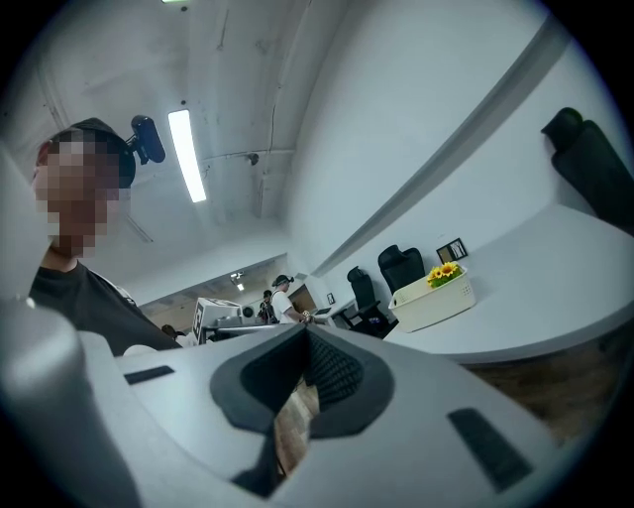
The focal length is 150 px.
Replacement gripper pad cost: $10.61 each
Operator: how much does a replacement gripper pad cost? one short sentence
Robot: A replacement gripper pad costs $10.61.
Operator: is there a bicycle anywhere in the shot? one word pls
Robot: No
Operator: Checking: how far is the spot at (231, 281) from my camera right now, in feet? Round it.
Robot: 16 feet
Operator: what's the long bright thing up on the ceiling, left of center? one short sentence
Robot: It's a lit ceiling light.
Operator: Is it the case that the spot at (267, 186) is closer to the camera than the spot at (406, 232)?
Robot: Nope
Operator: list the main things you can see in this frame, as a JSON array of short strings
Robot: ["person in cap", "person in white shirt", "office chairs", "white table", "cream bin", "yellow flowers", "ceiling light", "gripper jaws"]
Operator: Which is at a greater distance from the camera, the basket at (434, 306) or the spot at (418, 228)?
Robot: The spot at (418, 228)
